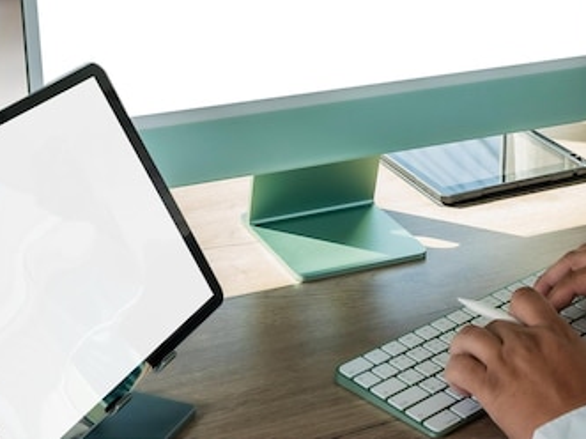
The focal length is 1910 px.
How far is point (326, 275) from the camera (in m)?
1.53
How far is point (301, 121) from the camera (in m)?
1.52
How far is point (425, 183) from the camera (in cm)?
170.9
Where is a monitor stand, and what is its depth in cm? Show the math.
Location: (328, 220)
Edges: (250, 202), (424, 246)
Size in pixels = √((424 − 250)² + (246 − 202)²) = 179 px
Actual size ≈ 15.0 cm
Depth = focal length × actual size ÷ size in pixels = 1910 × 15.0 ÷ 179 = 160.1 cm
